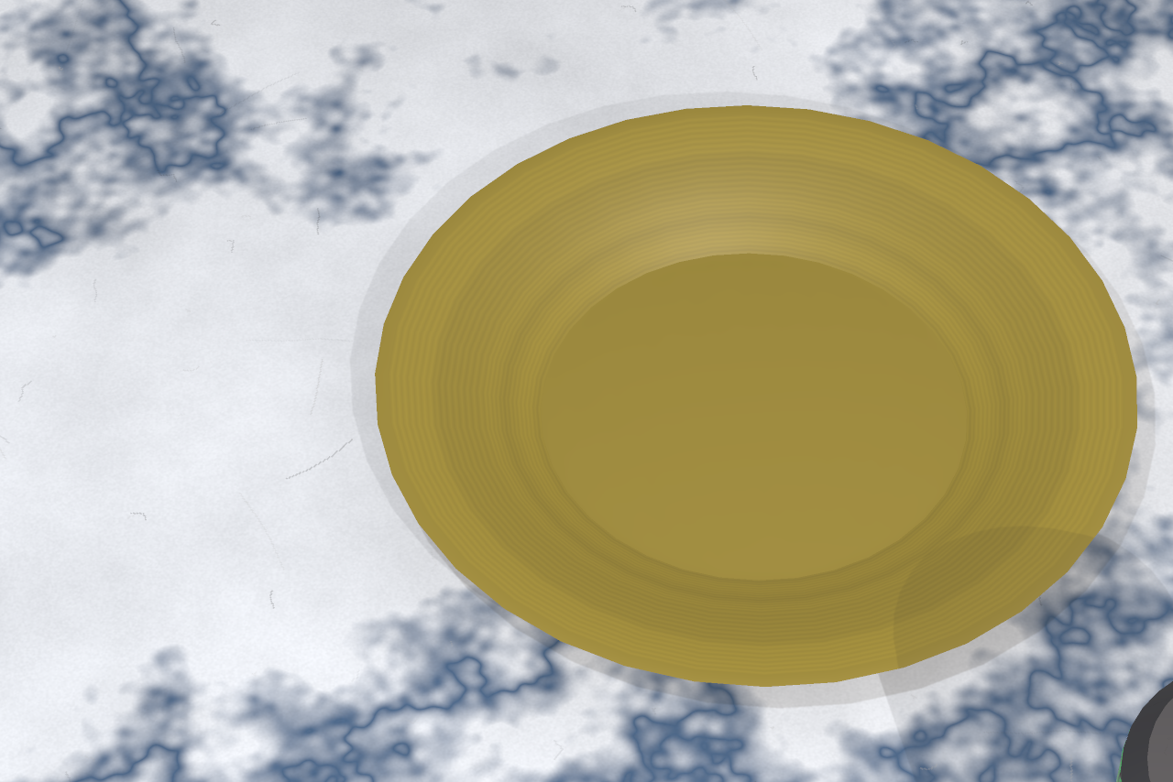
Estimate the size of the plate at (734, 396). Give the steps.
Real span: about 17.6 cm
Endpoints: (376, 396), (1136, 396)
Apparent span = 1136 - 376 = 760 px
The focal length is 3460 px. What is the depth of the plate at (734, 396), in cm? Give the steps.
Depth = focal length * real span / apparent span = 3460 * 17.6 / 760 = 80.1 cm
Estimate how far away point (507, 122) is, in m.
0.879
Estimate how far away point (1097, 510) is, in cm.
77.6
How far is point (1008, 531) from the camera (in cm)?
77.8
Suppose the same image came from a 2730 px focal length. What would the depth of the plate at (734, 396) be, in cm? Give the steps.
Depth = focal length * real span / apparent span = 2730 * 17.6 / 760 = 63.2 cm
